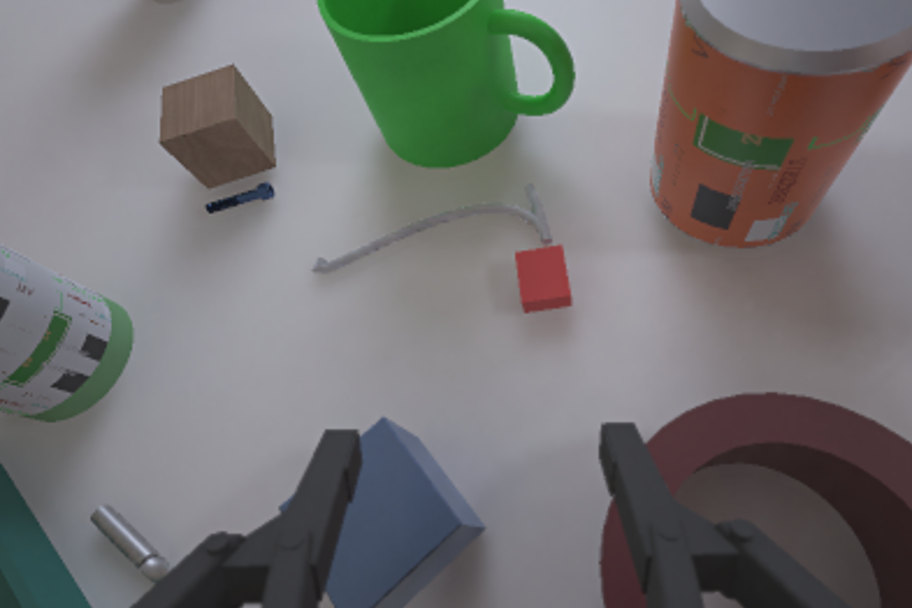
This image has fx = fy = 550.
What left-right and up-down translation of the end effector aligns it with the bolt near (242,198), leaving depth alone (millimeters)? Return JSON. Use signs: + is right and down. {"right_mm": -129, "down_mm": -18}
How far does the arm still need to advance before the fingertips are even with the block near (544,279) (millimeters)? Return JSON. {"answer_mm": 100}
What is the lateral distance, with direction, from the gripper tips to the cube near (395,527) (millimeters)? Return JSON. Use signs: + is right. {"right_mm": -27}
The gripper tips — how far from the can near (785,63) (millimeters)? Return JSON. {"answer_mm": 135}
